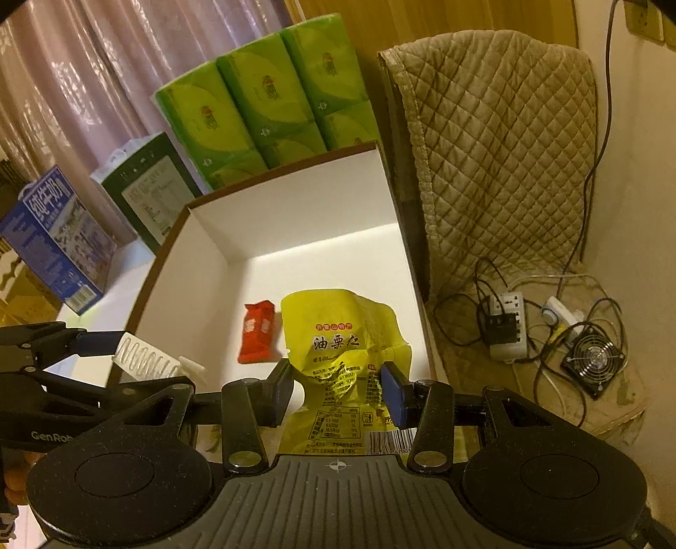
Q1. whats closer to the camera pixel (140,279) or pixel (216,211)
A1. pixel (216,211)

Q2. I'm trying to figure out if pixel (341,75) or pixel (586,313) is closer to the camera. Which?
A2. pixel (341,75)

Q3. is pixel (489,107) more distant from the lens than pixel (397,314)
A3. yes

Q4. I'm checking: pixel (557,470) further than 0.1m from the camera?
A4. no

